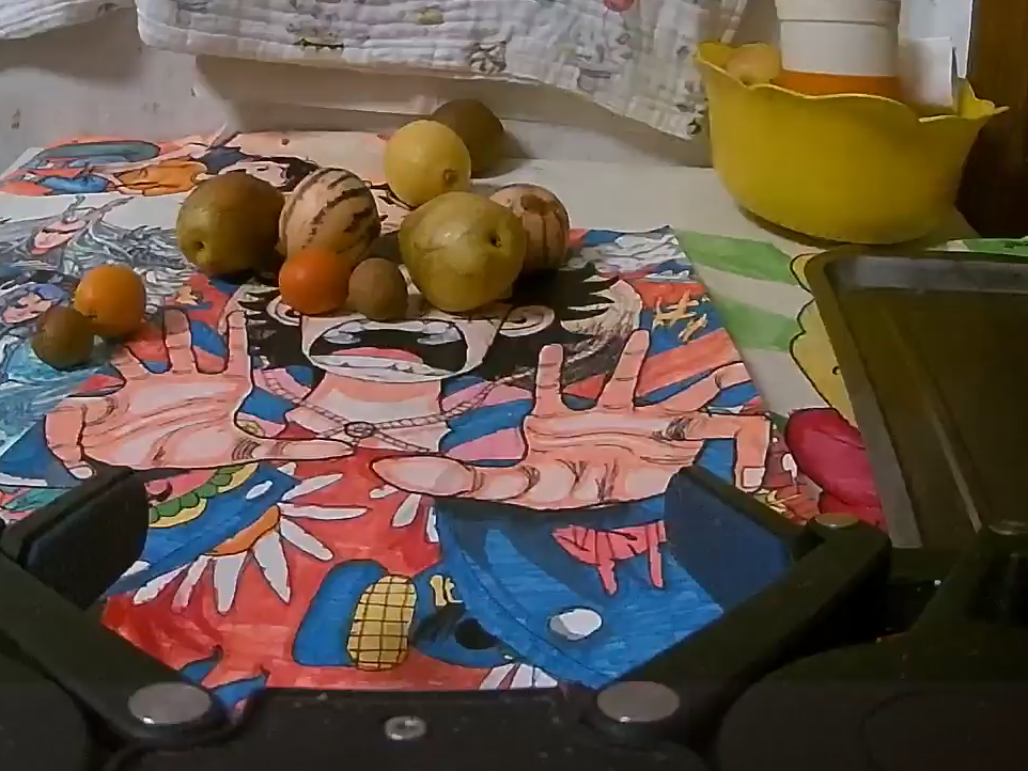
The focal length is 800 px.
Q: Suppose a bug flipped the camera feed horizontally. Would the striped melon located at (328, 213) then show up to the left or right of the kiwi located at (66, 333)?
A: left
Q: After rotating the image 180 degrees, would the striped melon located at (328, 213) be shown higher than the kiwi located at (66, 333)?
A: no
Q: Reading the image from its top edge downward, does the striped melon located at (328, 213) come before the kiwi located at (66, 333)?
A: yes
